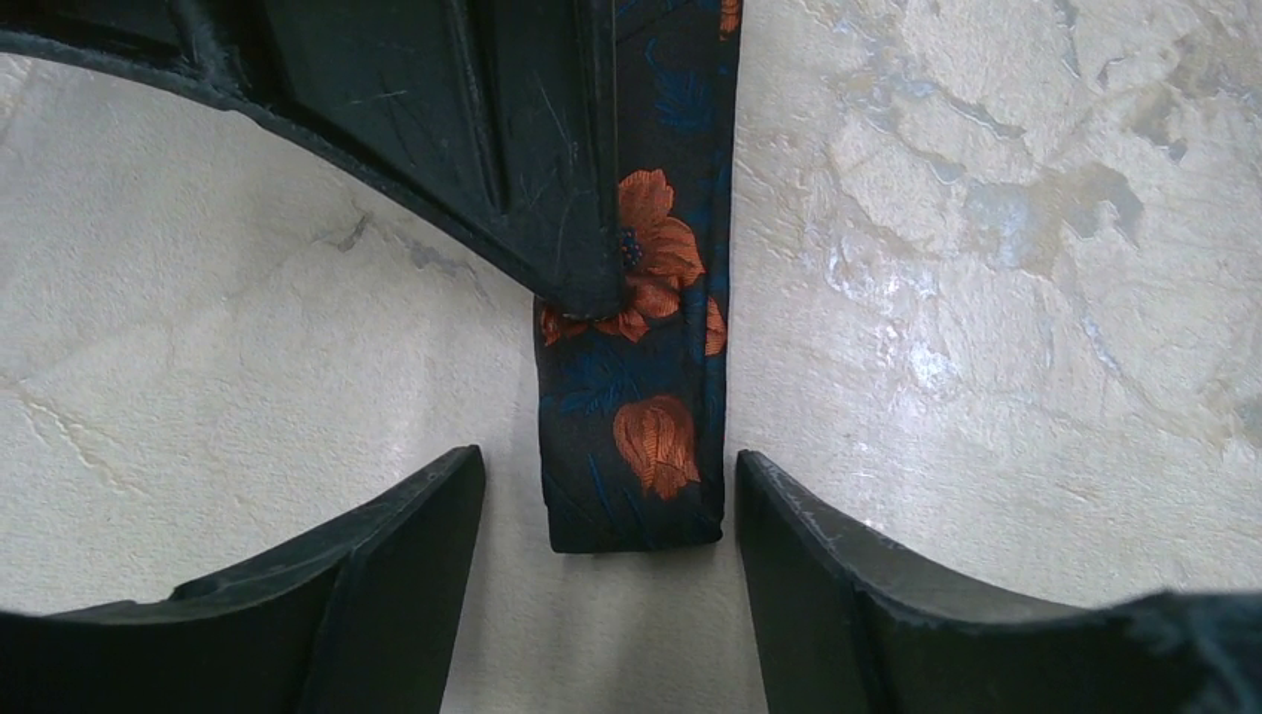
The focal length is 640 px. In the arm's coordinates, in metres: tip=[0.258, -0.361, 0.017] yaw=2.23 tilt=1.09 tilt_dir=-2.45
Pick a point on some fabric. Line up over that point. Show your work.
Fabric: pixel (633, 368)
Where the gripper would land: (607, 465)
Gap right in the image ~ 0.006 m
Gap up in the image ~ 0.021 m
Image right, in the arm's axes = (cos(yaw), sin(yaw)) = (cos(2.23), sin(2.23)) = (-0.612, 0.790)
Image up, in the arm's axes = (-sin(yaw), cos(yaw)) = (-0.790, -0.612)
Move = gap right * image right + gap up * image up = 0.006 * (-0.612, 0.790) + 0.021 * (-0.790, -0.612) = (-0.020, -0.008) m
Goal = tip + move = (0.258, -0.361) + (-0.020, -0.008) = (0.238, -0.369) m
Length of the move = sqrt((-0.020)**2 + (-0.008)**2) = 0.022 m
Already lined up (within 0.02 m)? 0.022 >= 0.02, so no
